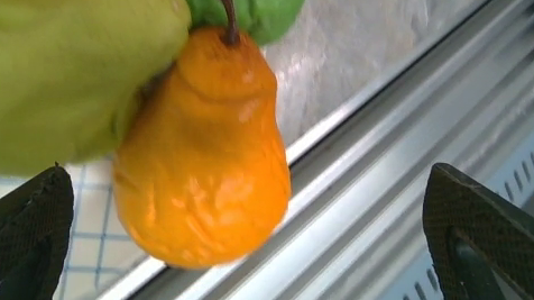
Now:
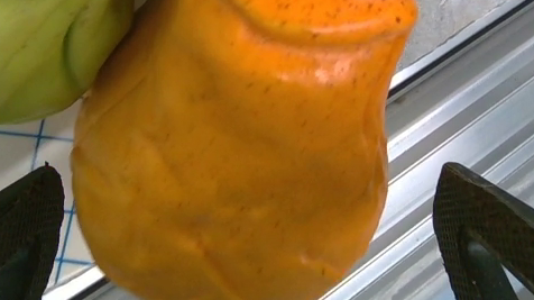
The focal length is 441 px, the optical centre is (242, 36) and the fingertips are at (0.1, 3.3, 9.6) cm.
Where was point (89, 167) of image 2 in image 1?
[125, 184]
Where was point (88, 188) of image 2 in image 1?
[125, 196]
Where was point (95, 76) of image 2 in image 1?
[126, 135]
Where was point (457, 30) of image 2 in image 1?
[354, 91]
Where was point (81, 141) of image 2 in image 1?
[118, 170]
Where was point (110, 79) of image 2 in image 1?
[134, 134]
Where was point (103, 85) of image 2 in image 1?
[129, 139]
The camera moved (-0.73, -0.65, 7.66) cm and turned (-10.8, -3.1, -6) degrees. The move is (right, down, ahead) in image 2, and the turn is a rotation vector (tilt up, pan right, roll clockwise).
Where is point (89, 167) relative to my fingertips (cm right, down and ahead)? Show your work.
In image 1: (125, 184)
Lens distortion: small
Without the rotation = (125, 184) rotated by (10.8, 3.1, 6) degrees = (145, 84)
Parallax in y = 84 - 167 = -83 px
Pixels from centre = 84 - 36 = 48 px
Depth = (focal length * move down - pixels from centre * move ahead) / parallax = (441 * (-0.65) - 48 * 7.66) / (-83) = (-286.65 - 367.68) / (-83) = -654.33 / (-83) = 7.9 cm
Right of the camera = (x - centre x) * depth / focal length = (89 - 242) * 7.9 / 441 = -2.7 cm
Down from the camera = (y - centre y) * depth / focal length = (167 - 36) * 7.9 / 441 = 2.3 cm
Offset = (right, down, depth) - fingertips = (-2.7, 2.3, 7.9) - (0.1, 3.3, 9.6) = (-2.8, -1.0, -1.7) cm
Is that point where the fingertips would close? maybe
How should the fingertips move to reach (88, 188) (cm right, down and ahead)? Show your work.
In image 1: (125, 196)
Lens distortion: small
Without the rotation = (125, 196) rotated by (10.8, 3.1, 6) degrees = (144, 95)
Parallax in y = 95 - 188 = -93 px
Pixels from centre = 95 - 36 = 59 px
Depth = (focal length * move down - pixels from centre * move ahead) / parallax = (441 * (-0.65) - 59 * 7.66) / (-93) = (-286.65 - 451.94) / (-93) = -738.59 / (-93) = 7.9 cm
Right of the camera = (x - centre x) * depth / focal length = (88 - 242) * 7.9 / 441 = -2.8 cm
Down from the camera = (y - centre y) * depth / focal length = (188 - 36) * 7.9 / 441 = 2.7 cm
Offset = (right, down, depth) - fingertips = (-2.8, 2.7, 7.9) - (0.1, 3.3, 9.6) = (-2.9, -0.6, -1.7) cm
Is that point where the fingertips would close? maybe
